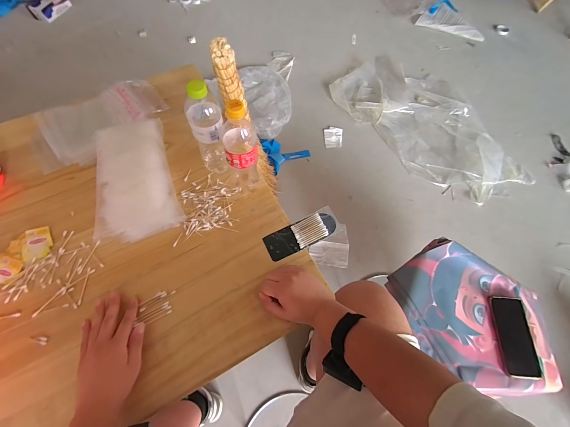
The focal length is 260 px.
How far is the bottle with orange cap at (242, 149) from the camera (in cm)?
52.0
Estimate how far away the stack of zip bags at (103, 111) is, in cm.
65.9
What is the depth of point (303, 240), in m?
0.58
